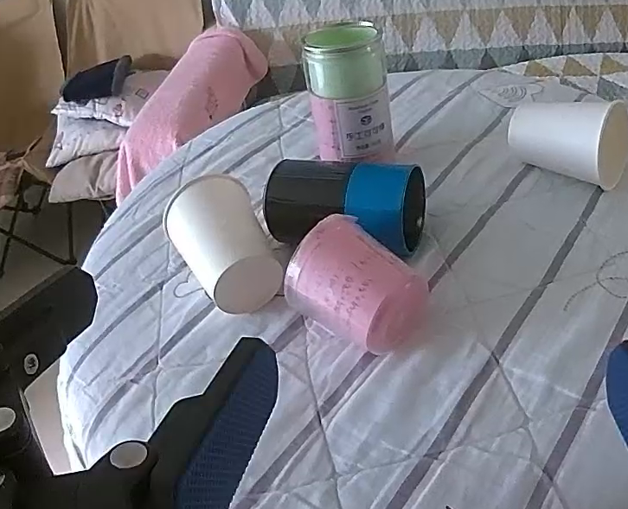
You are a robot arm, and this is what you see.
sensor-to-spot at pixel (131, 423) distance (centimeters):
32.4
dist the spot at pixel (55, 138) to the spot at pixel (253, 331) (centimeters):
139.2
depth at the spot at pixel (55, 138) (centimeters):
146.5
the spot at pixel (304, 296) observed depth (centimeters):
32.3
